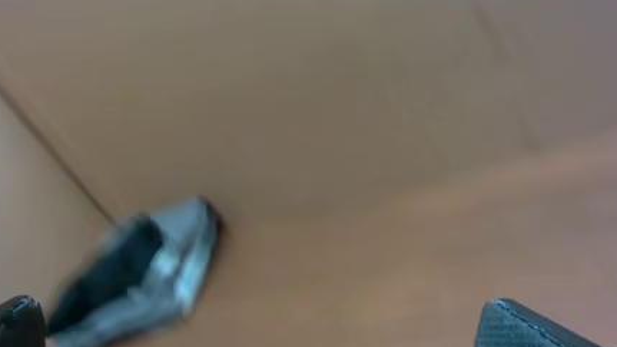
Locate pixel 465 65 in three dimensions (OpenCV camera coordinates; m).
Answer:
(0.190, -0.132, 0.580)

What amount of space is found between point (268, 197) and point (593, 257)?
51.0cm

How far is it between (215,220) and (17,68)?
1.681 feet

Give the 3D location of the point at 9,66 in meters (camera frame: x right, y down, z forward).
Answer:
(-0.617, -0.219, 0.887)

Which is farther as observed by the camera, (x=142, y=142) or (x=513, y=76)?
(x=142, y=142)

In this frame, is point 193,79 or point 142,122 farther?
point 142,122

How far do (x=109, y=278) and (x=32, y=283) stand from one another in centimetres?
35.5

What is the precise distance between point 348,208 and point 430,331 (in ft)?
1.03

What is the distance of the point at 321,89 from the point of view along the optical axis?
66.6 centimetres

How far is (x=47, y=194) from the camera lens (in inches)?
38.49

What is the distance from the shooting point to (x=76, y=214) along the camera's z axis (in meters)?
1.02

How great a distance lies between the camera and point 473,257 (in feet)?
1.57

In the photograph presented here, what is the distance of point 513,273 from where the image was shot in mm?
433

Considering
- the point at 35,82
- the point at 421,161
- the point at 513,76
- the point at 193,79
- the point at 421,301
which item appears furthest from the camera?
the point at 35,82

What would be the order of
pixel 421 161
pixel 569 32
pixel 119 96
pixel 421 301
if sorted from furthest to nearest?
pixel 119 96 → pixel 421 161 → pixel 569 32 → pixel 421 301

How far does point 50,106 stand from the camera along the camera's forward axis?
2.975ft

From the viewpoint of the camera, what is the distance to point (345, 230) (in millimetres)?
658

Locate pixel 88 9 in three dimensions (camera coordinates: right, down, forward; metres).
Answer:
(-0.374, -0.278, 0.740)

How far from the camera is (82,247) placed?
3.344ft

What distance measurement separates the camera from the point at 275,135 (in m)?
0.74

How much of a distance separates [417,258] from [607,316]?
19.3 cm

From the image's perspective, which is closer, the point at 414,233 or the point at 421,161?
the point at 414,233

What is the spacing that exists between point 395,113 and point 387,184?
116 mm
